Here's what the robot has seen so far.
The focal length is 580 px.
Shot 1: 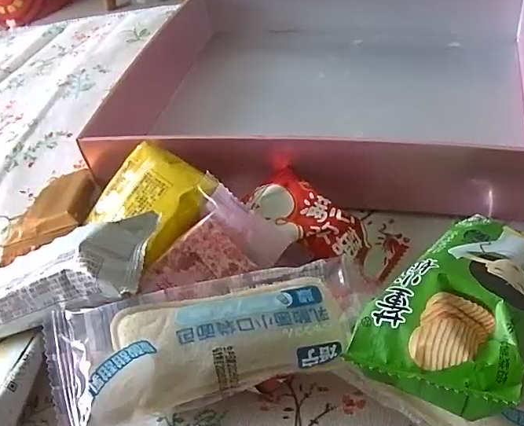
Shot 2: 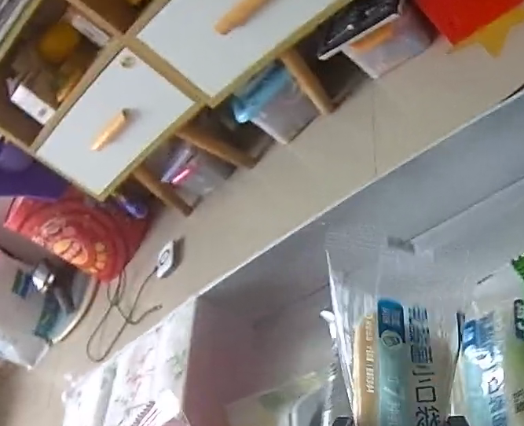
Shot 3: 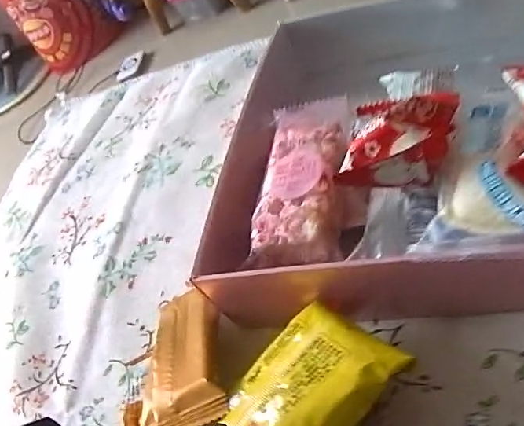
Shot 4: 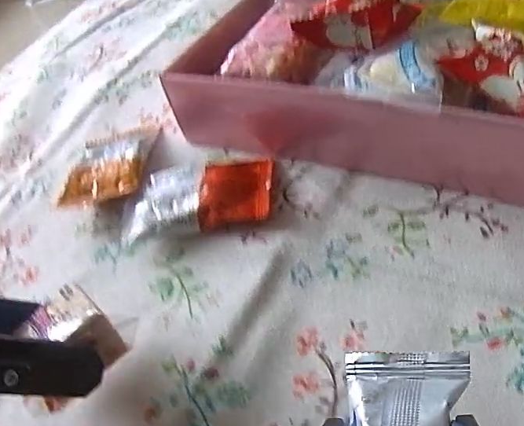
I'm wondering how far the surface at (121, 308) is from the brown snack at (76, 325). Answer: About 2.5 inches
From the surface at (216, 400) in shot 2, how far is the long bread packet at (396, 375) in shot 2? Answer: About 7.6 inches
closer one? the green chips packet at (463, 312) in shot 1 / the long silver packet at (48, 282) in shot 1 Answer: The green chips packet
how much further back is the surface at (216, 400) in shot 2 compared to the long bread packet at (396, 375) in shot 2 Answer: About 6.9 inches
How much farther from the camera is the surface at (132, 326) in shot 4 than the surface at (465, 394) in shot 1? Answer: 3.0 inches
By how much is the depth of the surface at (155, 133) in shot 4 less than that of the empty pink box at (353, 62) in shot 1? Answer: 2.5 inches
